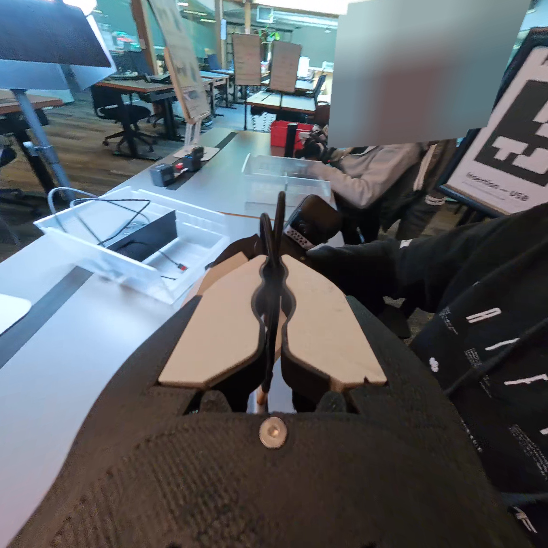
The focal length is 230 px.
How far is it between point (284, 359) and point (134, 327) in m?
0.421

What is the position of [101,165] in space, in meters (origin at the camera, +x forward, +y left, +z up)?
(2.711, 2.013, 1.273)

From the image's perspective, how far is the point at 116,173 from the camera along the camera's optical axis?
8.510 feet

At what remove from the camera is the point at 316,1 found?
178.87 inches

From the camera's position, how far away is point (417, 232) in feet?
3.461

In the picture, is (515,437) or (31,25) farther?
(31,25)

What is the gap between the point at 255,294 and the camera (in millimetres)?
97

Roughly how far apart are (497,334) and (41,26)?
0.709 m

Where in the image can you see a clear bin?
(97,251)

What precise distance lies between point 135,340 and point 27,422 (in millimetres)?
145

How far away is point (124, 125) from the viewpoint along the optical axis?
279.0cm

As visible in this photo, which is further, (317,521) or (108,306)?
(108,306)

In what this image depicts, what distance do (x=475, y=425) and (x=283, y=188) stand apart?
2.292 ft

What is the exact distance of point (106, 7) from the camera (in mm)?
3926

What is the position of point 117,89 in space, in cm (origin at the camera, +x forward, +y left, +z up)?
(258.1, 173.6, 205.8)

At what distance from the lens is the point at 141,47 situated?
404.9 centimetres

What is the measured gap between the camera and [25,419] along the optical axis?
29.5cm

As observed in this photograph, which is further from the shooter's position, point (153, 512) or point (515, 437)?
point (515, 437)
